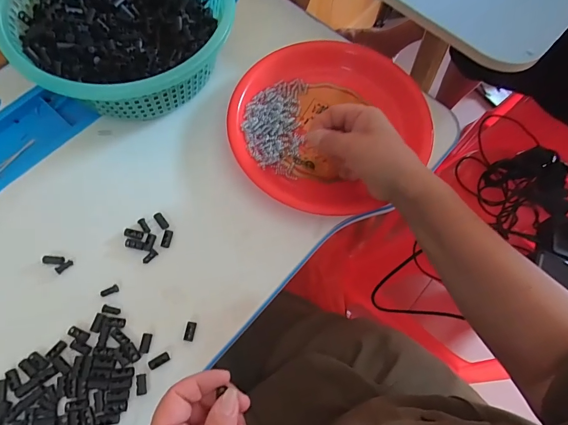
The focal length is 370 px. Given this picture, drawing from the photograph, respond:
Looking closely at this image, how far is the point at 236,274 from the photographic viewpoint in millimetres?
382

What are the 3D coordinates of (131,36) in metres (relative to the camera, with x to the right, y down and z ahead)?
(-0.176, -0.204, 0.427)

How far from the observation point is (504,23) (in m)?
0.664

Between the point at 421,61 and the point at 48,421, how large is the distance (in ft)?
2.169

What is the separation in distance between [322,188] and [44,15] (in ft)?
1.189

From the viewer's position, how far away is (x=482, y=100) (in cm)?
144.9

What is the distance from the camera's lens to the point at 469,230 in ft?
1.050

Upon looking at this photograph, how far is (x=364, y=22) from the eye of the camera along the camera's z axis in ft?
5.126

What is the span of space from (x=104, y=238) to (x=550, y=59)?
3.126ft

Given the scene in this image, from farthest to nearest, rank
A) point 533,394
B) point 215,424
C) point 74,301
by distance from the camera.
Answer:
point 74,301 > point 533,394 > point 215,424

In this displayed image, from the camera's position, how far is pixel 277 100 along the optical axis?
456 mm

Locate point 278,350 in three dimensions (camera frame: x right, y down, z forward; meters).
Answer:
(-0.007, 0.171, 0.455)

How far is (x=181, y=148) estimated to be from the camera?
0.437 meters

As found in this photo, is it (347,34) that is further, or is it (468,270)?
(347,34)

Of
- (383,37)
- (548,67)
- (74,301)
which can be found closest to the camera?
(74,301)

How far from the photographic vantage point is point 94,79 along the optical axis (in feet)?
1.274

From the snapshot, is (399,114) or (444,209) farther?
(399,114)

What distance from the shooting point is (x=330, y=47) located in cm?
44.4

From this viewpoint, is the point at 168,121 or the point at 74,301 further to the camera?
the point at 168,121

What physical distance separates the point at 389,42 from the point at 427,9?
36.1 cm

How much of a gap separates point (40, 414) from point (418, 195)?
1.280 feet

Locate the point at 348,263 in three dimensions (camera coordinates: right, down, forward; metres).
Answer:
(0.168, 0.135, 0.966)

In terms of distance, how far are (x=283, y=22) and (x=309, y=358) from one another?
18.07 inches
